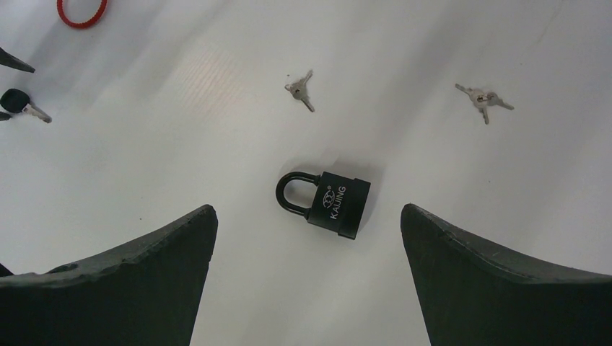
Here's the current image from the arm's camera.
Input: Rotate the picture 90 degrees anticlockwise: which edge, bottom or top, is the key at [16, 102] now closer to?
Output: bottom
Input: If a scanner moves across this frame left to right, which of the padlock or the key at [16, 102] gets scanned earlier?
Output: the key
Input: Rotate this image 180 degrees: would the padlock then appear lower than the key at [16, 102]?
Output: no
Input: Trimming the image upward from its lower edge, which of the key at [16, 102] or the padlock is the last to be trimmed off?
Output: the key
